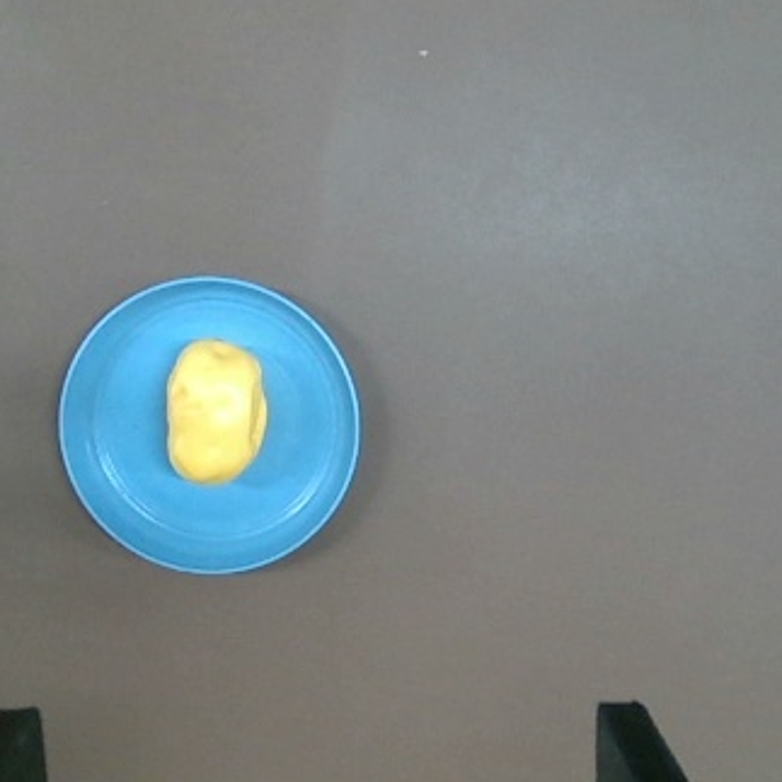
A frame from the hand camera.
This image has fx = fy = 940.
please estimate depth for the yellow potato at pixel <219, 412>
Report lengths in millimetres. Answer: It's roughly 587 millimeters from the lens.
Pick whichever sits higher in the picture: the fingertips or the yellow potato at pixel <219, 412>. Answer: In the picture, the yellow potato at pixel <219, 412> appears higher than the fingertips.
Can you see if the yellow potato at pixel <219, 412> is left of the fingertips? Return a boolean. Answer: true
